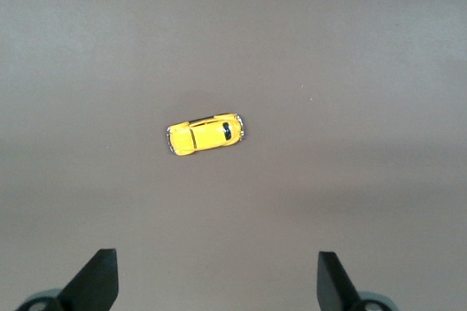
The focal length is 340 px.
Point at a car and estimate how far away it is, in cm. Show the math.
Position in the image: (220, 130)
Edges: (167, 142), (243, 125)
Apparent size = √((243 - 167)² + (142 - 125)²) = 78 px
Actual size ≈ 11.2 cm
Depth = focal length · actual size / apparent size = 340 · 11.2 / 78 = 48.8 cm
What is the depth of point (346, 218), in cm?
54.1
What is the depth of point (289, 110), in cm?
51.5
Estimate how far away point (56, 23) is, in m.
0.487
